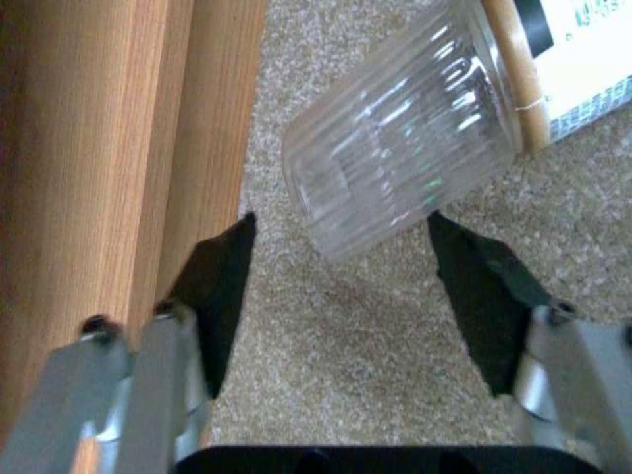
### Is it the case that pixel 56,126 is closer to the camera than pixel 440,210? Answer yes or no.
no

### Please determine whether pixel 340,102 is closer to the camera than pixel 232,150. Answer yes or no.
yes

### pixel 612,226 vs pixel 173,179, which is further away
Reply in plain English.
Between pixel 612,226 and pixel 173,179, the one lying at greater depth is pixel 173,179.

